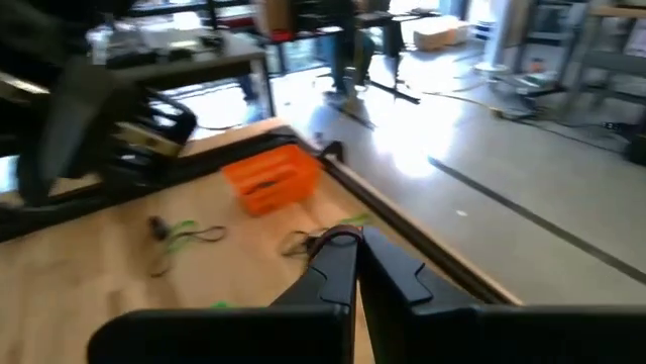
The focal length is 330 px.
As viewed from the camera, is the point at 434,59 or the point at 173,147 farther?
the point at 434,59

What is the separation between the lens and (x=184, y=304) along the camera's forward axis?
0.43 m

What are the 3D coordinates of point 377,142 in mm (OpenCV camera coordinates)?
(368, -315, 2581)

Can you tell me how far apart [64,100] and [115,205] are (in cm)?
55.3

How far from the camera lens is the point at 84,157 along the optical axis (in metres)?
0.16

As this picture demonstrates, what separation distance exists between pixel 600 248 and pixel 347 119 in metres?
1.99

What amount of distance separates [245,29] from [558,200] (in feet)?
7.32

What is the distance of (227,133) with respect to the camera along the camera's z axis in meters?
0.83

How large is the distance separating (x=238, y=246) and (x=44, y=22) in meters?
0.40

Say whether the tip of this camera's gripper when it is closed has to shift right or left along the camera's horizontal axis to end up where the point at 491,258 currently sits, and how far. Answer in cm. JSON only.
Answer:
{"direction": "right", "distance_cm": 76.3}

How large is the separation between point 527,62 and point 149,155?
4.40 metres

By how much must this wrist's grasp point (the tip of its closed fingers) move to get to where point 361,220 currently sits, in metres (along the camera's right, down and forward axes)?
(0.042, 0.046, 0.438)

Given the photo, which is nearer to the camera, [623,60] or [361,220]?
[361,220]

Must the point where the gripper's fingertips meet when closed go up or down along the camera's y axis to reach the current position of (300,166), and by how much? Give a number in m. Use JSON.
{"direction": "up", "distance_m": 0.050}

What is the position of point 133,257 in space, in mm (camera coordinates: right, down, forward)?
(-303, 115, 502)

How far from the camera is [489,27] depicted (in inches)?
183.72

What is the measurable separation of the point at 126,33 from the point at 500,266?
5.762 ft

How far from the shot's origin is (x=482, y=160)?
90.11 inches

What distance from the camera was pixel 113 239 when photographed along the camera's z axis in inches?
21.08

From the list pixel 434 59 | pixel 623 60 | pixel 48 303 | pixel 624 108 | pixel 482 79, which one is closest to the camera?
pixel 48 303

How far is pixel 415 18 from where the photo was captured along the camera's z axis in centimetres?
277.3

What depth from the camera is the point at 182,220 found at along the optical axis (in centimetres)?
56.7

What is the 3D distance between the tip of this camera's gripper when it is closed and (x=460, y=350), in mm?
69

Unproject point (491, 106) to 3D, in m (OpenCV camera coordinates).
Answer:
(1.484, -0.696, 3.012)

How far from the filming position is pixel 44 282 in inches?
18.41

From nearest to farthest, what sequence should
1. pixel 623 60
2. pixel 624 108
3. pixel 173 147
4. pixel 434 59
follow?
pixel 173 147
pixel 623 60
pixel 624 108
pixel 434 59

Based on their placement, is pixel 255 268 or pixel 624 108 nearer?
pixel 255 268
